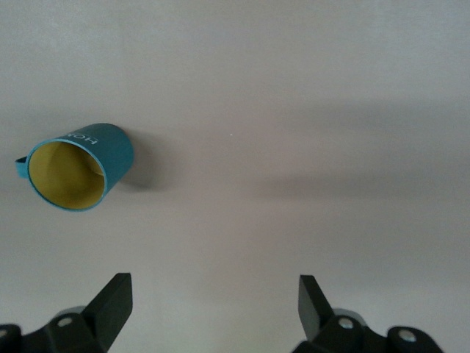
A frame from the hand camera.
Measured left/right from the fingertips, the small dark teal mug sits 7.9 inches to the left.
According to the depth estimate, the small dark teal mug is 14.6 inches from the camera.
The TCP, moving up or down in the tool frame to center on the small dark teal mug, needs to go 1.8 inches up.
